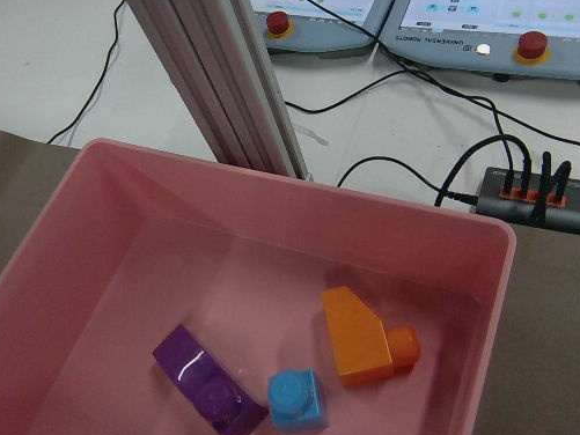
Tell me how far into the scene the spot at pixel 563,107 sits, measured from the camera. ~22.9 in
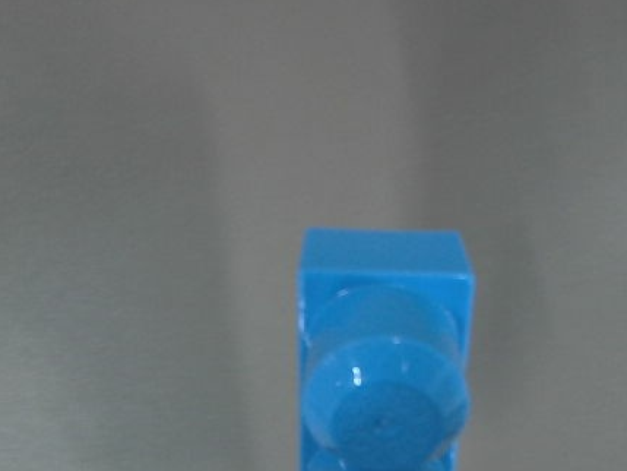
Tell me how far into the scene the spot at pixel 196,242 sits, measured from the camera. ~8.4 in
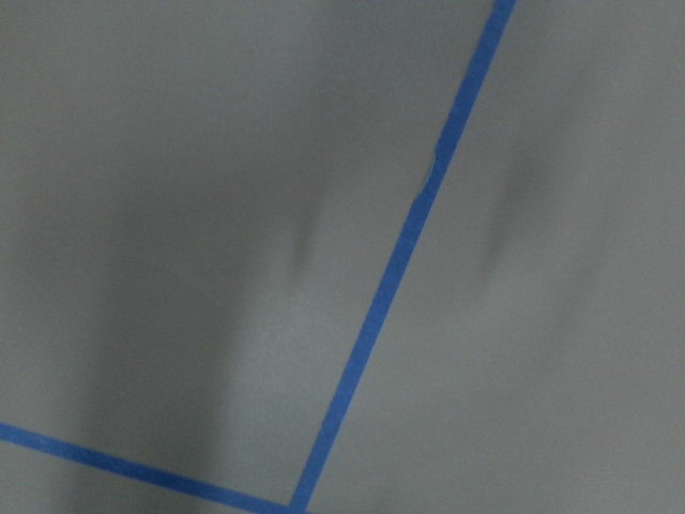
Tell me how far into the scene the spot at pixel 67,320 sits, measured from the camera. ~10.0 in
